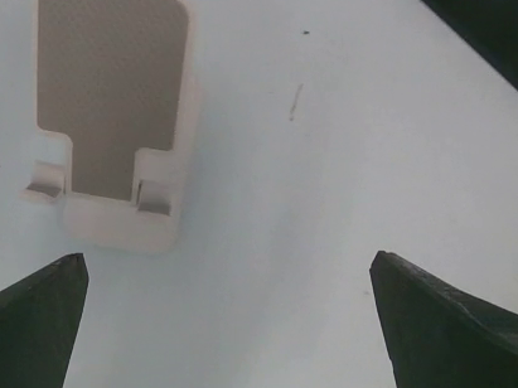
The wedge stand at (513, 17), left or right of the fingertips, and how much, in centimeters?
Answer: My estimate is 18.5 cm right.
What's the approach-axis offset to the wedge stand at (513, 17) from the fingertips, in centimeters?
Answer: Roughly 21.1 cm ahead of the tips.
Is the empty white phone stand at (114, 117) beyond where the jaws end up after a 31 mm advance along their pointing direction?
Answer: Yep
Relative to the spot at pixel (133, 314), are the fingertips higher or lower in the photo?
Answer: The fingertips are higher in the photo.
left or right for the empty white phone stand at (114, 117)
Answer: The answer is left.
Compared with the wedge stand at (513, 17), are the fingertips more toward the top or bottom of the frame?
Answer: The fingertips are closer to the bottom edge than the wedge stand at (513, 17).
